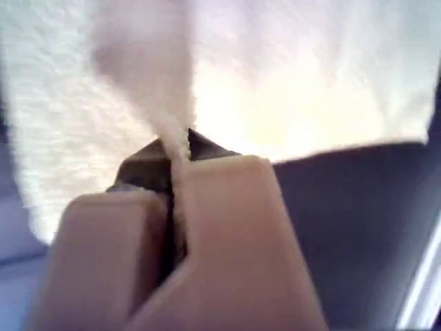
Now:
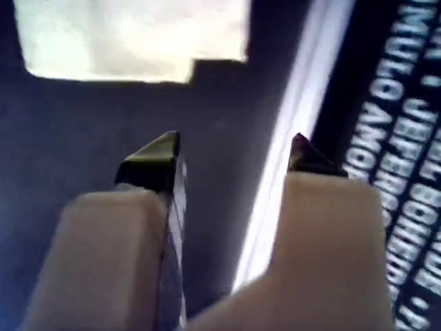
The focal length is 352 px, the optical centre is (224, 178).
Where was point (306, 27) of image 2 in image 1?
out of view
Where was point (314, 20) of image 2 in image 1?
out of view
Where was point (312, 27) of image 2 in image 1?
out of view
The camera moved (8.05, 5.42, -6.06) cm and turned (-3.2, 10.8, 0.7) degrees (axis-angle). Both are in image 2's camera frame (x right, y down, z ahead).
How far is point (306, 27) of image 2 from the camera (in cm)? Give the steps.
In image 1: out of view, so can't triangulate
Depth ≈ 37.8 cm
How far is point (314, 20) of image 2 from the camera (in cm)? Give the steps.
In image 1: out of view, so can't triangulate
Depth ≈ 37.7 cm
